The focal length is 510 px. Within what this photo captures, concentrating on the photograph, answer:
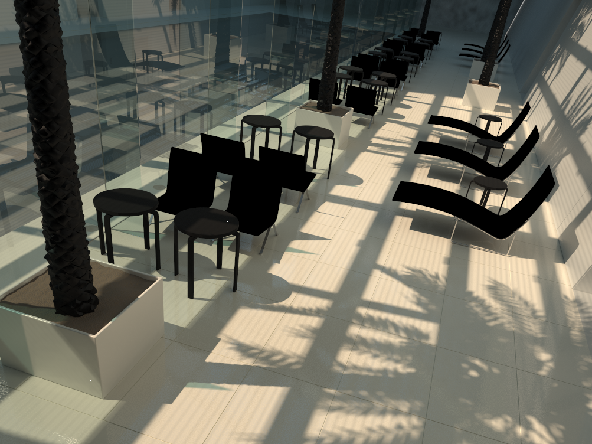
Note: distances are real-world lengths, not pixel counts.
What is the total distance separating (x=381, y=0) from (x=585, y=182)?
570 inches

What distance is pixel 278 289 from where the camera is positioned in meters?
5.93

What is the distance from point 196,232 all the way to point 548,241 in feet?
18.9

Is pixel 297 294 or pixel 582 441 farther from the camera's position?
pixel 297 294

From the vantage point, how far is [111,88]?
19.8ft

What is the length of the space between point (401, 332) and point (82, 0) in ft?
15.4

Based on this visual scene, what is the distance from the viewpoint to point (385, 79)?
15976 mm

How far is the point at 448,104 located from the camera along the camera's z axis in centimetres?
1704

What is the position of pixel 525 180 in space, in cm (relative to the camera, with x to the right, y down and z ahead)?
(472, -83, 1092)

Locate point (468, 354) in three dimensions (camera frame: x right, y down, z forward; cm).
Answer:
(180, 137, 522)

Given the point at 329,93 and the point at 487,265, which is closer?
the point at 487,265

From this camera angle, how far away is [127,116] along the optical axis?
608 centimetres

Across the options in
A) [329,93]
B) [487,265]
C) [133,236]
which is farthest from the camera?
[329,93]

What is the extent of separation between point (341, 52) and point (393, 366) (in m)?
13.1

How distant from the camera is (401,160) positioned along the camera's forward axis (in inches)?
436

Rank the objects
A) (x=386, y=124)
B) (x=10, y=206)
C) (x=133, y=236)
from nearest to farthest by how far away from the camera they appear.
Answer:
(x=10, y=206) → (x=133, y=236) → (x=386, y=124)

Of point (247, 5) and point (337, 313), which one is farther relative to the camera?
point (247, 5)

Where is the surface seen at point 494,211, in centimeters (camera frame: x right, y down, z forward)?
(344, -16, 908)

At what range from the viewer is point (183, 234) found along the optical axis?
689 cm

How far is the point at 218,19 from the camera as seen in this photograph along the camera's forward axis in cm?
832

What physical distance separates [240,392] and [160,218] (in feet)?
11.7

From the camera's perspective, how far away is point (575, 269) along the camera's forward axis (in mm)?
7033

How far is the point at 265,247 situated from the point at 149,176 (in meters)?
2.02
